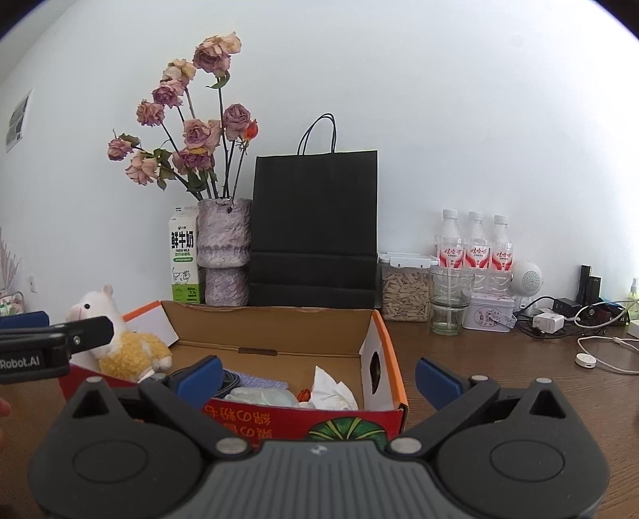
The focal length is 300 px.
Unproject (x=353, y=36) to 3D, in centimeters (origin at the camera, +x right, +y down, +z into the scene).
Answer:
(8.4, -63.7, 54.8)

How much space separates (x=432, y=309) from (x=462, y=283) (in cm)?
7.8

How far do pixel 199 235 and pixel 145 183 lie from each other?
0.565 ft

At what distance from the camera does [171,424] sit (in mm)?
64

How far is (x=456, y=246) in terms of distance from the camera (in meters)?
0.574

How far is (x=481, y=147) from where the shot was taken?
557 millimetres

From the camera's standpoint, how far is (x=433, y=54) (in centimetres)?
52.3

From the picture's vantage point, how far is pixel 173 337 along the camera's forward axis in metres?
0.419

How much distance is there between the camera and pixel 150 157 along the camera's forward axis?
1.660 feet

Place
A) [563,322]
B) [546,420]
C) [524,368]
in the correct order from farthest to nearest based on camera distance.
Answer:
[563,322]
[524,368]
[546,420]

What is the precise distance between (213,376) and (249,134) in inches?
17.72

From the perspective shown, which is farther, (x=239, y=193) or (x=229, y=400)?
(x=239, y=193)

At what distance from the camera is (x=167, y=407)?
0.067 meters

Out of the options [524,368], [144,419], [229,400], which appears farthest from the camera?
[524,368]

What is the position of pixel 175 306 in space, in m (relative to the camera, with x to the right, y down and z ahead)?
(-0.222, 0.027, 0.418)

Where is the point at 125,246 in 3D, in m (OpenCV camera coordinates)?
(-0.624, -0.135, 0.797)

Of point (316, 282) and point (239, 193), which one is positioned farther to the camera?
point (239, 193)

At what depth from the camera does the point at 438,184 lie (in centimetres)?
59.7

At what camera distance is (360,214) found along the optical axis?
0.534 m

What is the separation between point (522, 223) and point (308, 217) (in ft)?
1.642

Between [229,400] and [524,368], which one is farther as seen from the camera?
[524,368]

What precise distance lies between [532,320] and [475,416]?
620 millimetres

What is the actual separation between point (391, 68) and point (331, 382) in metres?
0.699
